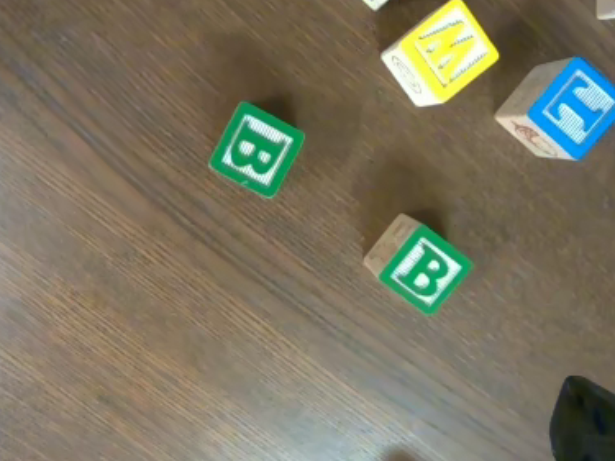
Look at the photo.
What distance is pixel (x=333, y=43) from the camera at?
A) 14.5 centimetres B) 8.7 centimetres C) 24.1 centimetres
C

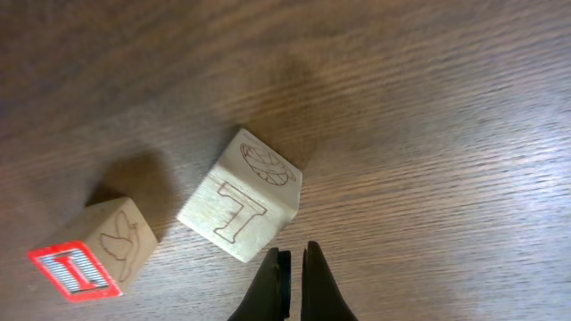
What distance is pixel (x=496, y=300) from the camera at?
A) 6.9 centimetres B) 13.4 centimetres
B

